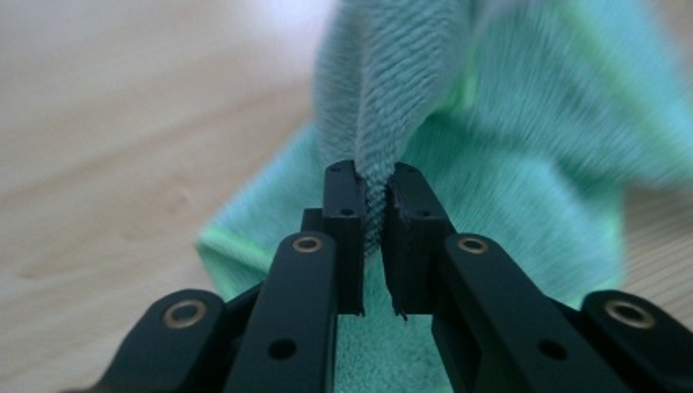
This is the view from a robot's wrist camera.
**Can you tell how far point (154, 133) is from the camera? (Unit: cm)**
Maybe 16.1 cm.

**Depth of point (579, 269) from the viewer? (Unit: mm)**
I'd say 117 mm.

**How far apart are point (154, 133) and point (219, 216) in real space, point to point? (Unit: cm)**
approx 5.7 cm

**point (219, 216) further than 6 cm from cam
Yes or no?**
yes

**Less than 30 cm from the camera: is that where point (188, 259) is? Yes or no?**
yes

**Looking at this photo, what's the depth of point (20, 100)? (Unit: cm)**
Point (20, 100) sits about 17.1 cm away.

